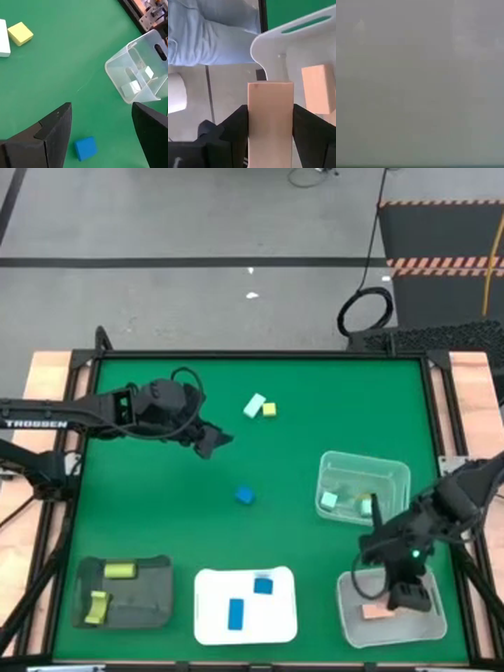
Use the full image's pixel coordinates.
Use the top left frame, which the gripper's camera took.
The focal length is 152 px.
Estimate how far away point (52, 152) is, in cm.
6.7
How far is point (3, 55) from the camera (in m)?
0.230
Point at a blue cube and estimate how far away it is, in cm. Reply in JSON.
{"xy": [86, 149], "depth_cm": 24.6}
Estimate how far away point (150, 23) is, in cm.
54.9
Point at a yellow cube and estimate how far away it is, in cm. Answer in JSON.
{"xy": [20, 33], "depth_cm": 24.8}
